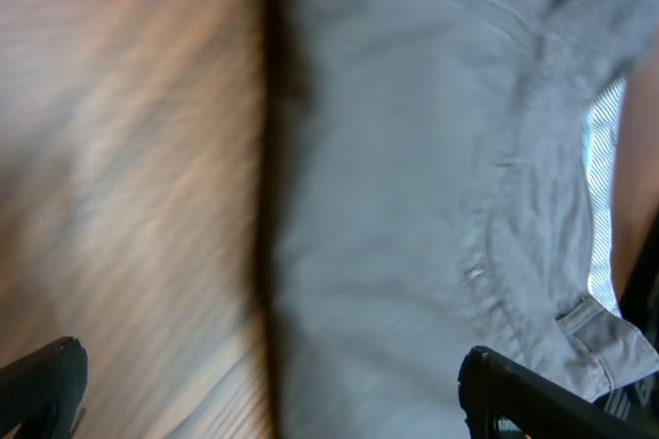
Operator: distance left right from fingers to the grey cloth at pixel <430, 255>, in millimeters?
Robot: 86 mm to the right.
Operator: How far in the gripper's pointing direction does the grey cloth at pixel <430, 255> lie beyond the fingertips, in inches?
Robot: 4.7 in.
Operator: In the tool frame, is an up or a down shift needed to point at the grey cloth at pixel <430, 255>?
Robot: Down.
